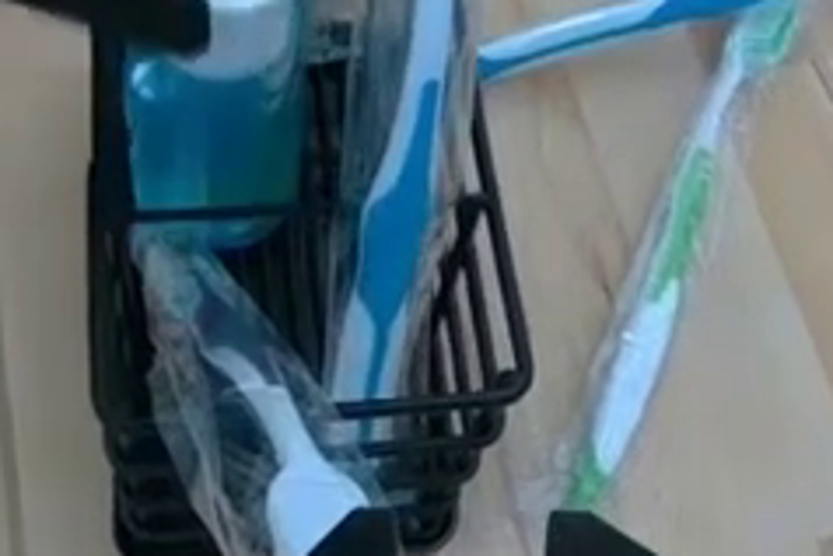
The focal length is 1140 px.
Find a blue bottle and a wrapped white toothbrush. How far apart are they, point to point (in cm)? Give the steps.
Blue bottle: pixel (183, 141), depth ~ 19.0 cm
Wrapped white toothbrush: pixel (243, 428), depth ~ 19.8 cm
Gap in the image plane ~ 4.9 cm
Depth gap = 19.8 - 19.0 = 0.8 cm
Straight-line distance = sqrt(gap in the image plane**2 + depth gap**2) = sqrt(4.9**2 + 0.8**2) = 5.0 cm
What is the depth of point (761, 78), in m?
0.354
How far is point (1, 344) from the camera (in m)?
0.293
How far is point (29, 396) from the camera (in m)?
0.289
